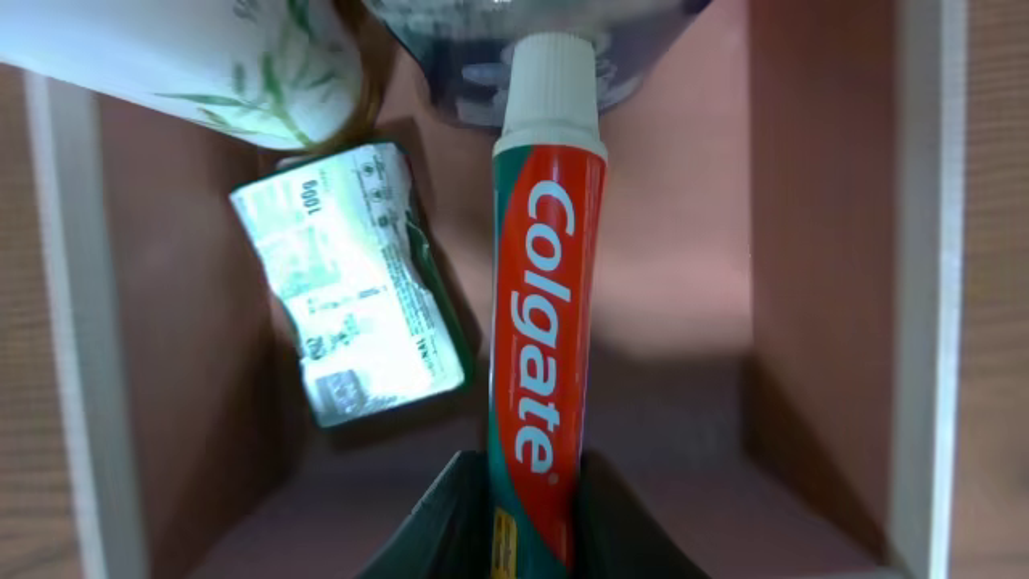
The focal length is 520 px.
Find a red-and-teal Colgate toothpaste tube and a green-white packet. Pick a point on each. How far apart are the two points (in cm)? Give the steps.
Red-and-teal Colgate toothpaste tube: at (549, 151), depth ≈ 7.5 cm
Green-white packet: at (327, 214), depth ≈ 16.7 cm
Difference in the image plane ≈ 6.6 cm
Depth difference = 16.7 - 7.5 = 9.2 cm
Straight-line distance = √(difference in the image plane² + depth difference²) = √(6.6² + 9.2²) = 11.3 cm
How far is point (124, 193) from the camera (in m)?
0.126
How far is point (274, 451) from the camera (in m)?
0.197
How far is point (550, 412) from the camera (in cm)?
7.5
